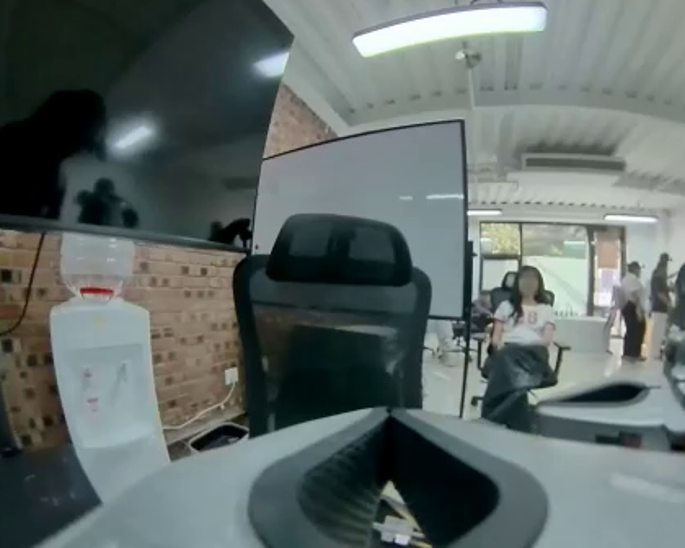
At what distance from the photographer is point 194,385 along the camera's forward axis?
1.129 m

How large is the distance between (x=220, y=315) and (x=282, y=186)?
77.6 centimetres

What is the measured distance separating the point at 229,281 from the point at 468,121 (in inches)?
105.32

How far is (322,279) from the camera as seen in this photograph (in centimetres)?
59.2

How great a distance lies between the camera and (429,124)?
3.095 feet

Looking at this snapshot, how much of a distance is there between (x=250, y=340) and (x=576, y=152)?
12.574 ft

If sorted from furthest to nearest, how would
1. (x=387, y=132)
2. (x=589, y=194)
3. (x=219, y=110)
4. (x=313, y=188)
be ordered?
(x=589, y=194) → (x=313, y=188) → (x=387, y=132) → (x=219, y=110)

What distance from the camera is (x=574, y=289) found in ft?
11.723

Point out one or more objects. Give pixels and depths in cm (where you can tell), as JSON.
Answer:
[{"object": "water dispenser", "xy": [106, 375]}, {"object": "whiteboard", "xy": [392, 183], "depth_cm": 101.3}]

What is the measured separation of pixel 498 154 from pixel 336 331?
133.04 inches

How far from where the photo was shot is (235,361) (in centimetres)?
136.6

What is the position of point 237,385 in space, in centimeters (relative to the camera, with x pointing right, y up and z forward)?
(-64.7, -66.0, 136.3)

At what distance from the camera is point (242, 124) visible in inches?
20.28

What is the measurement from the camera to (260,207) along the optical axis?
1.380 m

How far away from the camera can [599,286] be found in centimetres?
329.7

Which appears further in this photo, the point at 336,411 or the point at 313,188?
the point at 313,188

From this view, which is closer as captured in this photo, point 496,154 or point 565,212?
point 496,154

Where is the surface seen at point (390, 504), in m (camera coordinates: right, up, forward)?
(0.088, -0.496, 0.395)
